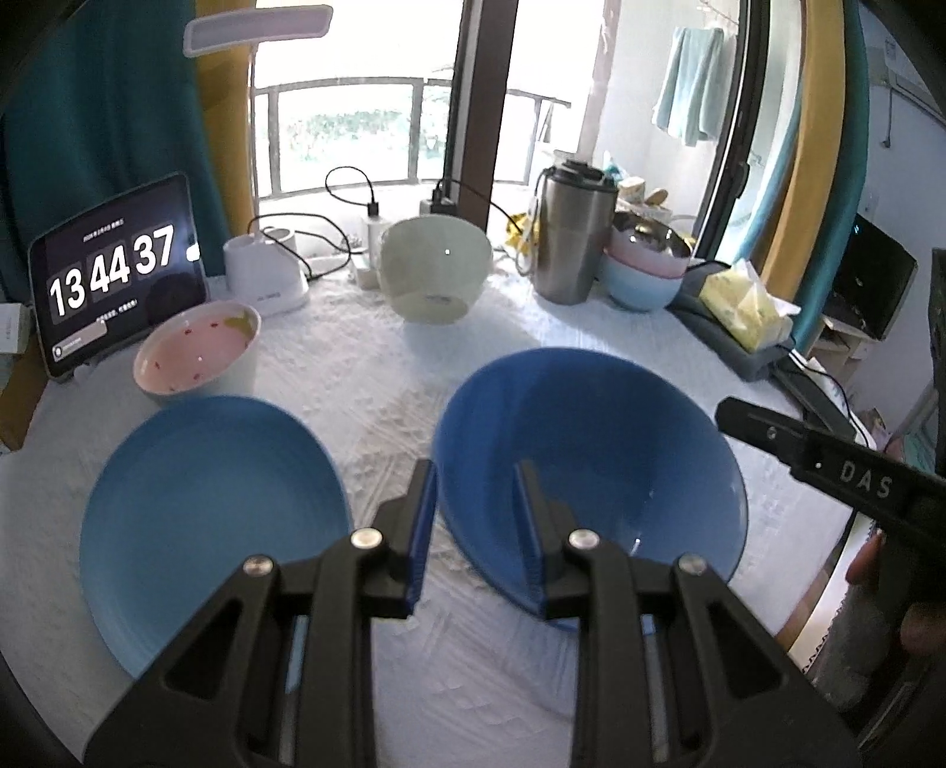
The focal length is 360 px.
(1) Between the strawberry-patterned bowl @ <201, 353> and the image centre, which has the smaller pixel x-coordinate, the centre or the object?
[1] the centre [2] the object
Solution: 2
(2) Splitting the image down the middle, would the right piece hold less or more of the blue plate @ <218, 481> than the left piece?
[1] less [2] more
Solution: 1
